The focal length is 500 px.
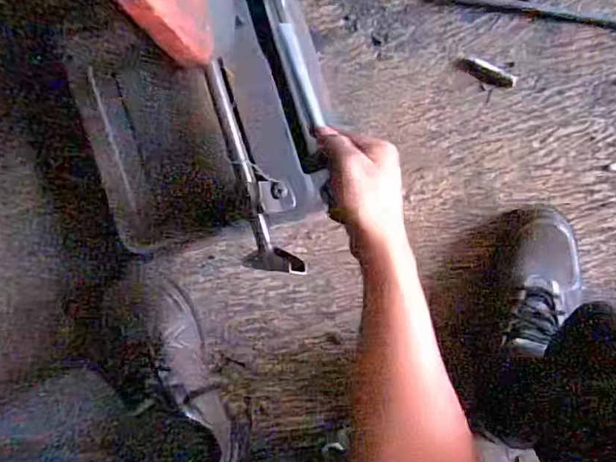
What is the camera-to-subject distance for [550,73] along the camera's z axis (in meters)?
0.561

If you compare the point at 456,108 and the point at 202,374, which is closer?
the point at 456,108

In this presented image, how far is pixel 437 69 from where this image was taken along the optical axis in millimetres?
589

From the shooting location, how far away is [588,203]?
1.848 ft

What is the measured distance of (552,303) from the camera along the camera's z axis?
50.2 centimetres

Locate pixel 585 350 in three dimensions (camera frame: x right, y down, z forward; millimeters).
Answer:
(255, 110, 419)

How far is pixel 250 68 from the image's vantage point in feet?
1.906

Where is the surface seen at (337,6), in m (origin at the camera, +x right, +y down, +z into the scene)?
(0.040, -0.270, 0.610)

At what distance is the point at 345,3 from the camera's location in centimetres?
60.9

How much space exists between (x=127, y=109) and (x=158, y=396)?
0.312 metres

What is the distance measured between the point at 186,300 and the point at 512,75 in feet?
1.587

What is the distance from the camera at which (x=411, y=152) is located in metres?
0.600

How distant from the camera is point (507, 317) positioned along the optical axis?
1.672 feet

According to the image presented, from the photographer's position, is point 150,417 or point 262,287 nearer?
point 150,417

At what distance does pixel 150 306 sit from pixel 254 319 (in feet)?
0.391

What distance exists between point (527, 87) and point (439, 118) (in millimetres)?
113

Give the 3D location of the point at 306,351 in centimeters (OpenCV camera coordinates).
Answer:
(0.2, 15.2, 64.5)

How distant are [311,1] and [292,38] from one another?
0.218 metres

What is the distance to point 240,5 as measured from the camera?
56.7 centimetres

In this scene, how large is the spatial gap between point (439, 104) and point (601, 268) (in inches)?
11.21
